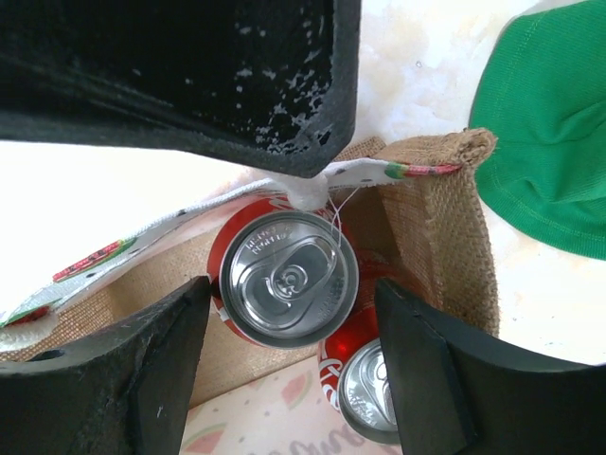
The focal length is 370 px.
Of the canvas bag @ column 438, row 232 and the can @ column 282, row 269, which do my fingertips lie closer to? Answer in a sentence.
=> The answer is the can.
